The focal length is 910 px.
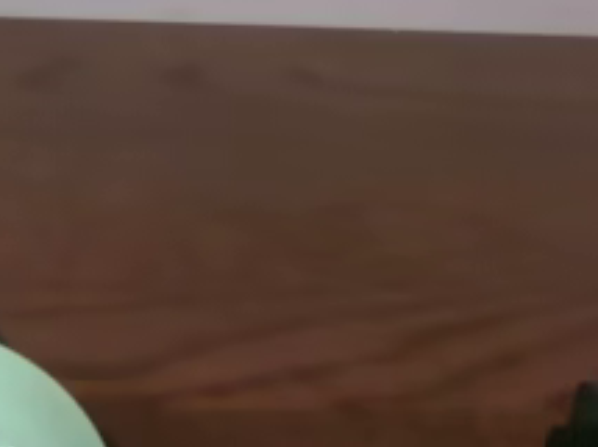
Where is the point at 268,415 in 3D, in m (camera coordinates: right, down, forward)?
(-0.012, 0.069, 0.341)

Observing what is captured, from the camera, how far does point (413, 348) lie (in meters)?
0.388

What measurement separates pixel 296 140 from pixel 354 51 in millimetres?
137

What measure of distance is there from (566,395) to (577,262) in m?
0.094

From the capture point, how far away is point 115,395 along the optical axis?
0.332 m

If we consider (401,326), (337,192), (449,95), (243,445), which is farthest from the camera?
(449,95)

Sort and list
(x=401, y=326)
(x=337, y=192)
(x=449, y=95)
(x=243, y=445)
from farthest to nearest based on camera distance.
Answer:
1. (x=449, y=95)
2. (x=337, y=192)
3. (x=401, y=326)
4. (x=243, y=445)

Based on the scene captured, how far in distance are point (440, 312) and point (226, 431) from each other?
12.2 cm

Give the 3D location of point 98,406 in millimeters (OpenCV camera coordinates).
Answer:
(-72, 67, 326)

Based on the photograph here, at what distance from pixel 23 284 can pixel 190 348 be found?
0.076 m

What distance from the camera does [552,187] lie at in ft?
1.692

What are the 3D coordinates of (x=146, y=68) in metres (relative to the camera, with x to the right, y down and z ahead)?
(-0.095, -0.097, 0.555)

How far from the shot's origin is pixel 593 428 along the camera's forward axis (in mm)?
94

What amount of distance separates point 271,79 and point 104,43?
0.369 feet

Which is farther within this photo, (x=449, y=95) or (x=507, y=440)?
(x=449, y=95)

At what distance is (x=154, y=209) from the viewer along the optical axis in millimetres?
432

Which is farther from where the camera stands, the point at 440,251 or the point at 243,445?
the point at 440,251

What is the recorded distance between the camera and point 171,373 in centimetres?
34.7

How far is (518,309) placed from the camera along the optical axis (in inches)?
16.64

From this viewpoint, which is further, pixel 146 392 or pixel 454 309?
pixel 454 309

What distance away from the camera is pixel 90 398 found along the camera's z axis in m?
0.328

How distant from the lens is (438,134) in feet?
1.782

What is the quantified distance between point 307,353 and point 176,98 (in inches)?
8.33
